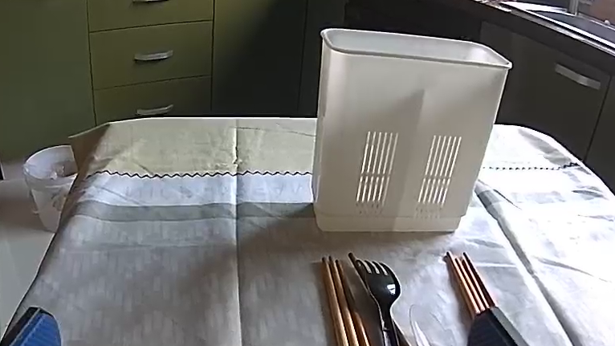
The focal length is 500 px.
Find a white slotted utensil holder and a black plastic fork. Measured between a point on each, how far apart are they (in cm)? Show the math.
White slotted utensil holder: pixel (408, 131), depth ≈ 36.4 cm
Black plastic fork: pixel (388, 334), depth ≈ 31.4 cm
Offset in the image plane ≈ 14.3 cm
Depth offset = 36.4 − 31.4 = 5.0 cm
Total distance = √(offset in the image plane² + depth offset²) = √(14.3² + 5.0²) = 15.1 cm
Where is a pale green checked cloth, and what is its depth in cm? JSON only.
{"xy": [187, 334], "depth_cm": 31.3}
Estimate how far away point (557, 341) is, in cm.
30.5
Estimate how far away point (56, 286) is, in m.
0.339
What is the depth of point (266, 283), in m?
0.358
